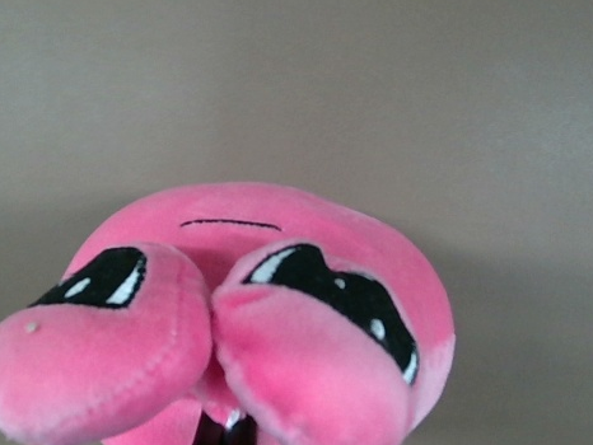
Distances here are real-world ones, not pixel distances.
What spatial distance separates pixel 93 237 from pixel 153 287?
119 mm

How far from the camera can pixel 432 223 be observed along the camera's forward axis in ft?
1.039

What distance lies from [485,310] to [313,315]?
23.8 centimetres

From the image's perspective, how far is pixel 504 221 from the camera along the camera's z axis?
1.043 ft

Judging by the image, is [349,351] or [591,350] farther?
[591,350]

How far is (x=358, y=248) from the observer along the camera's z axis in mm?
211

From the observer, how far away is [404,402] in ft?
0.381

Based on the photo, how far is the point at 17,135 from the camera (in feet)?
1.001

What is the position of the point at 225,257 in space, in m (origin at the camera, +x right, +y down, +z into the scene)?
(-0.026, 0.013, 0.177)

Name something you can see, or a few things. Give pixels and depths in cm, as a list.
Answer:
- toy (239, 305): 12.3 cm

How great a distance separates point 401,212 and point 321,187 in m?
0.053

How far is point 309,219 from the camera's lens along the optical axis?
0.210 metres

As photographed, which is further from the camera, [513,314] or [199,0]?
[513,314]

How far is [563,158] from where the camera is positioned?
31.5cm

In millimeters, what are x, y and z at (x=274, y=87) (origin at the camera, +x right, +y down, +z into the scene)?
(-14, -82, 306)

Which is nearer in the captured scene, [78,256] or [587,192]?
[78,256]

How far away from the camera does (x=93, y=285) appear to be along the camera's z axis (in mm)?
120

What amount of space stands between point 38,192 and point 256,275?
0.239 metres
